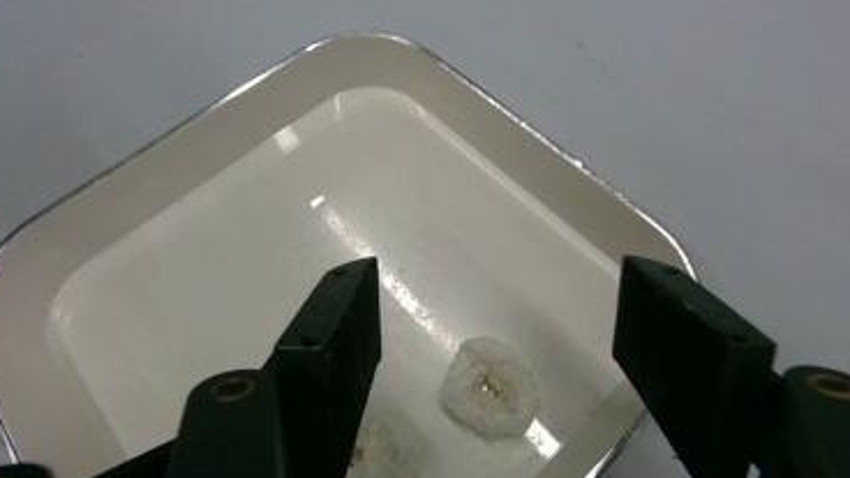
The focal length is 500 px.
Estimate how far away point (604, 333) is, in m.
0.14
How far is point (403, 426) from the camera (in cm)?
12.6
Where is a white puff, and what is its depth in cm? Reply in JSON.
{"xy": [488, 391], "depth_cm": 12.3}
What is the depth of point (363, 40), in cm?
16.7
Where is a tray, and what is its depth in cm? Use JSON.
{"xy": [356, 158], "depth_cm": 16.7}
